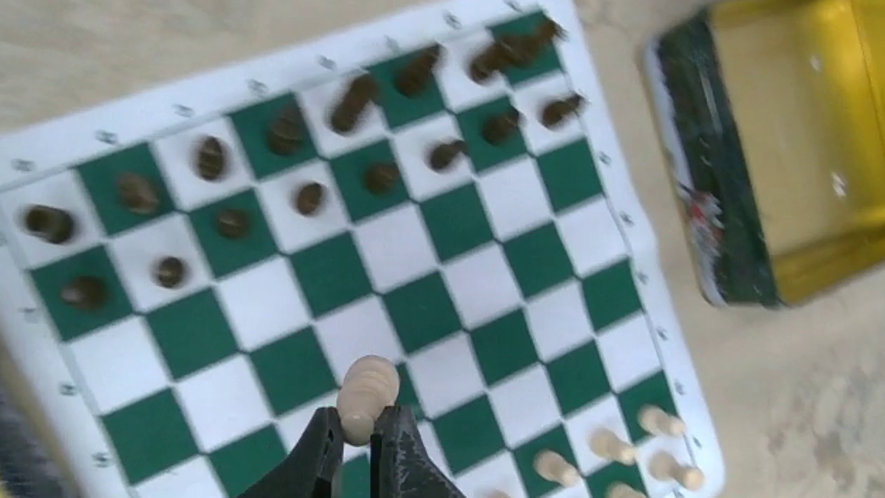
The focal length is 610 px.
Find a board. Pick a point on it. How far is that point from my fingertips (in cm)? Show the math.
Where the fingertips would meet: at (371, 421), depth ~ 14.8 cm
Board: at (475, 273), depth ~ 33.3 cm
Ahead = object depth - fingertip depth = 33.3 - 14.8 = 18.5 cm
Right of the fingertips ~ 4.7 cm
Down from the fingertips ~ -4.9 cm
Straight-line distance = sqrt(ahead**2 + right**2 + down**2) = sqrt(18.5**2 + 4.7**2 + (-4.9)**2) = 19.7 cm
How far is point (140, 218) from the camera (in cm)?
28.5
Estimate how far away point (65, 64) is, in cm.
27.4
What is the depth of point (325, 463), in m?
0.10
